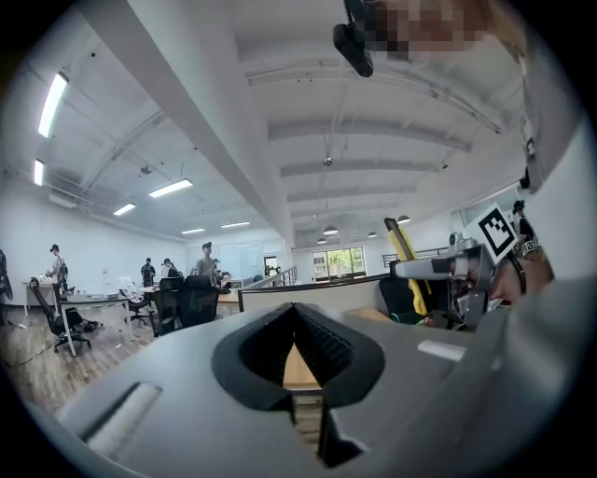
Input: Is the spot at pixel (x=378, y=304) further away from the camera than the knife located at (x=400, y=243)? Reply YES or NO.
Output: YES
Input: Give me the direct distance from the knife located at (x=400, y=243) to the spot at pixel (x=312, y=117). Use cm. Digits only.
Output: 299.8
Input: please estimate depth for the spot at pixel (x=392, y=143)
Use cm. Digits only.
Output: 282.1
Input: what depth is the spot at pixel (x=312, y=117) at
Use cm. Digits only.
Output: 215.2
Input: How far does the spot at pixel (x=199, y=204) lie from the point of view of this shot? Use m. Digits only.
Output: 4.716
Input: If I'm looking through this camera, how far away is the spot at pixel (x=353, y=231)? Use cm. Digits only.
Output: 684.2
